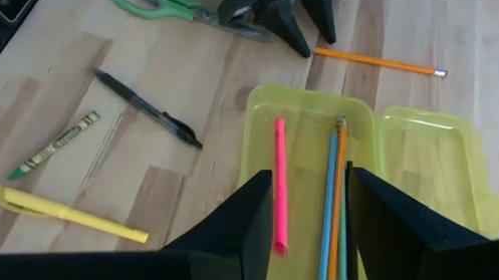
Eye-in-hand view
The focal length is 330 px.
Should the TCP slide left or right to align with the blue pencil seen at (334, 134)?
right
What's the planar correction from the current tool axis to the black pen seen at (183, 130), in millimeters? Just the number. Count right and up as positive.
(-109, -66)
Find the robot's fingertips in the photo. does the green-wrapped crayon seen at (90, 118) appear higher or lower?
higher
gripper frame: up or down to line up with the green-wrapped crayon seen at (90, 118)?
down
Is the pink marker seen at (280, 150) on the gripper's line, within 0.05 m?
no
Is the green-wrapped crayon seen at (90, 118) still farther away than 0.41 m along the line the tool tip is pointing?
no
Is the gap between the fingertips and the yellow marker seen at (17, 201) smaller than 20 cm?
no
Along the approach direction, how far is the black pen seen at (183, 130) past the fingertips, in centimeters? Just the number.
21.3
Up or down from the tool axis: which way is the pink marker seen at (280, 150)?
down
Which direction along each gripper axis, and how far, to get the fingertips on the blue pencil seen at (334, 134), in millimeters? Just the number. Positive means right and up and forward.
(51, -81, 238)
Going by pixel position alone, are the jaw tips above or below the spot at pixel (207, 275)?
above
